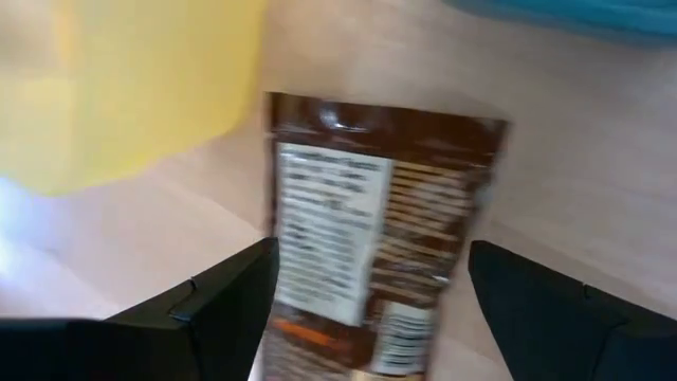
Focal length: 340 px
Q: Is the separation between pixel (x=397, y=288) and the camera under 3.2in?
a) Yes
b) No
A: b) No
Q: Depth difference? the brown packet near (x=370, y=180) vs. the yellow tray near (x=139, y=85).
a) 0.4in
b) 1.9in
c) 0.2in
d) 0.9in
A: d) 0.9in
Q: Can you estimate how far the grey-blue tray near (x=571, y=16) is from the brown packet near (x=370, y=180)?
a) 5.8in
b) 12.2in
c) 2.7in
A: c) 2.7in
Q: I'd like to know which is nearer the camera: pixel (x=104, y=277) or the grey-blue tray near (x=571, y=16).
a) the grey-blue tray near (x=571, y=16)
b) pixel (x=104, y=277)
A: a) the grey-blue tray near (x=571, y=16)
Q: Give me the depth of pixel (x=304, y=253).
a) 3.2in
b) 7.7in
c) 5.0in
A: c) 5.0in
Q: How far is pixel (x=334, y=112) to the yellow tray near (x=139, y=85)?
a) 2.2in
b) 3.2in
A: a) 2.2in
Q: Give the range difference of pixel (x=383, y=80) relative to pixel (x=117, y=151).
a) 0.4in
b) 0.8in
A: b) 0.8in
